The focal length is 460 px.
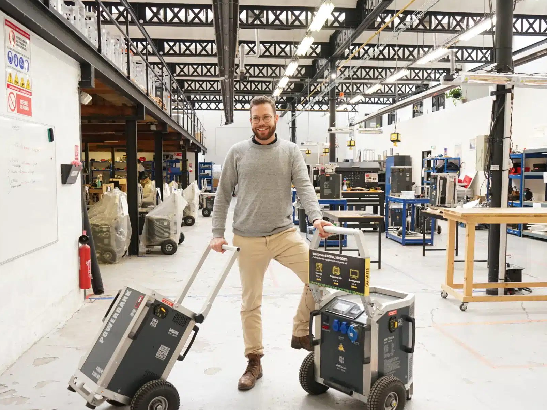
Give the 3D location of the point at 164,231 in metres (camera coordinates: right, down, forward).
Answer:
(-1.80, 0.44, 7.68)

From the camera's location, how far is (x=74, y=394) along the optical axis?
9.03 feet

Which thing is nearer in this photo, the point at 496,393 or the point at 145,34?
the point at 496,393

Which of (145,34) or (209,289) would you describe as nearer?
(209,289)

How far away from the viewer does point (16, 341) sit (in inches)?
128

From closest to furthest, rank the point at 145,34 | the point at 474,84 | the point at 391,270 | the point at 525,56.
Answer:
the point at 474,84
the point at 391,270
the point at 145,34
the point at 525,56

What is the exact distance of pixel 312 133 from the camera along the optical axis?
29593mm

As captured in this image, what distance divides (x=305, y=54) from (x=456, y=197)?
904 centimetres

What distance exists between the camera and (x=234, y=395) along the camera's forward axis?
2.71 m

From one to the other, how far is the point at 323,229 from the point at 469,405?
1328mm

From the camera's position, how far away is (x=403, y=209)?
876 cm

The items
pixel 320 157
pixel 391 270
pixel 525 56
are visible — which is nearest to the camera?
pixel 391 270

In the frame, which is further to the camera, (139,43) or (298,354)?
(139,43)

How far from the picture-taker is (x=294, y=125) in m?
26.6

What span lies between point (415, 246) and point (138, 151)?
48.0 feet

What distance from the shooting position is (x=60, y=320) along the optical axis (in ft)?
13.4

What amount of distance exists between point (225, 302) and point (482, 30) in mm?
7412

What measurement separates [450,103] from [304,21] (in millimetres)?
8477

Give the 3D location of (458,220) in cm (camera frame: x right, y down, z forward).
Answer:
(179, 15, 437)

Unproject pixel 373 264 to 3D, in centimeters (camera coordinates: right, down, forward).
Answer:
(148, 88, 670)

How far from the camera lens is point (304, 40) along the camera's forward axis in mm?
9902

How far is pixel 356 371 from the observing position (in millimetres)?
2363

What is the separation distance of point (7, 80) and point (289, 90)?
19099 millimetres
